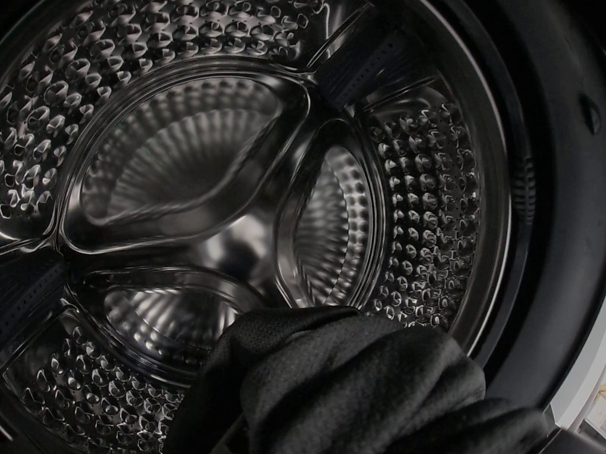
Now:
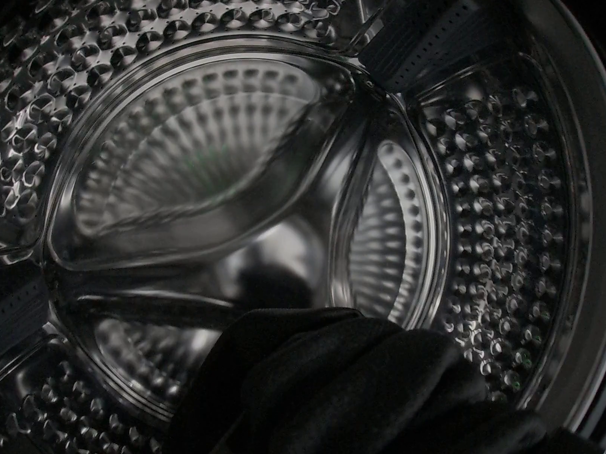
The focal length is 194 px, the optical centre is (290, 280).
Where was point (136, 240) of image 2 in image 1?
[133, 225]
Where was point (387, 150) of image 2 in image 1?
[337, 152]
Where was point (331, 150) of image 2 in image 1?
[287, 153]
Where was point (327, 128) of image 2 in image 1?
[285, 134]
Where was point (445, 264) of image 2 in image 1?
[383, 245]
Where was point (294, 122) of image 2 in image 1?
[258, 129]
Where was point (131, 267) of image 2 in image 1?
[130, 246]
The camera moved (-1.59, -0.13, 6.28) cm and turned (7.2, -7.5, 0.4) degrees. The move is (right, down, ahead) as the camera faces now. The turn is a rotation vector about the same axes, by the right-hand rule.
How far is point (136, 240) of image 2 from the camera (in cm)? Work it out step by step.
In image 1: (133, 225)
Lens distortion: too large to triangulate
Depth by eye ≈ 13.7 cm
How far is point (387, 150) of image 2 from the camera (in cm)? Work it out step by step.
In image 1: (337, 152)
Lens distortion: too large to triangulate
Depth by eye ≈ 19.8 cm
